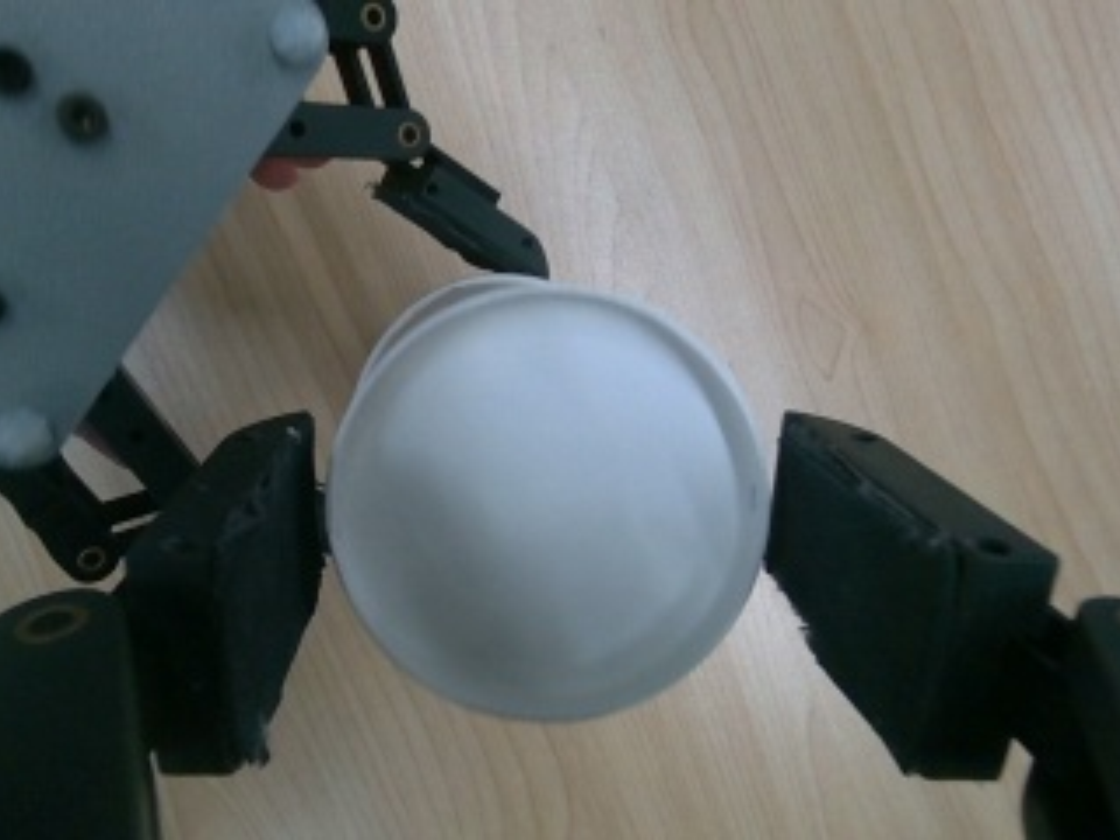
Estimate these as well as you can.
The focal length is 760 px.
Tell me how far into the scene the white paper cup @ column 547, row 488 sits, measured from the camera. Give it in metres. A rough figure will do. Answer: 0.09 metres
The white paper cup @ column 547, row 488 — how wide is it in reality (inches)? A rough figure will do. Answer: 2 inches
